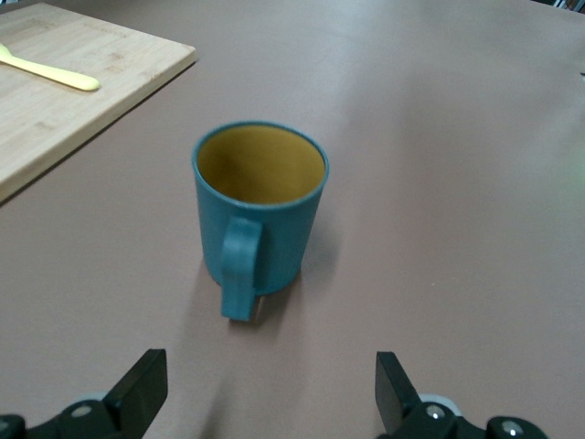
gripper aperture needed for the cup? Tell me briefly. Best guess: 72 millimeters.
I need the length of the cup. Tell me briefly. About 117 millimeters, I think.
